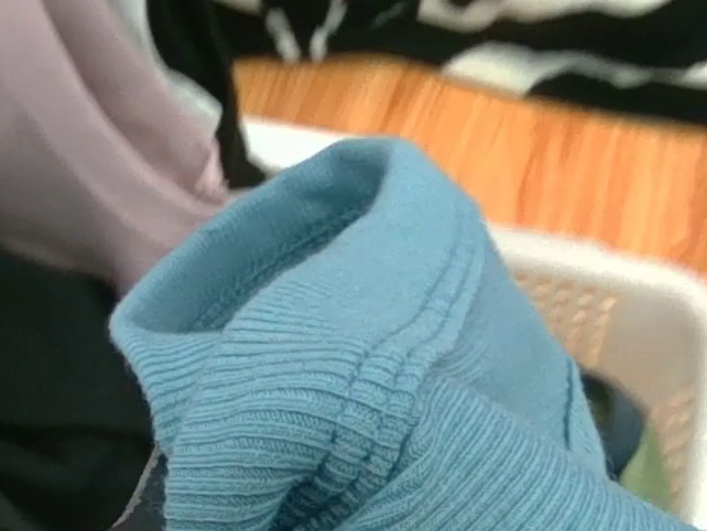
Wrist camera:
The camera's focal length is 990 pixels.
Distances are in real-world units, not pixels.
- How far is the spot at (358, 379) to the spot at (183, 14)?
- 0.333 metres
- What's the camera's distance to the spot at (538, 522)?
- 0.085 metres
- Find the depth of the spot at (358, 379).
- 0.085 metres
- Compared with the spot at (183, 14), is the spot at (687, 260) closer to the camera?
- no
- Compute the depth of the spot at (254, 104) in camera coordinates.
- 0.649 metres
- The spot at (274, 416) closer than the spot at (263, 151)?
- yes
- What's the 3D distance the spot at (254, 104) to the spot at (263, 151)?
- 0.053 metres
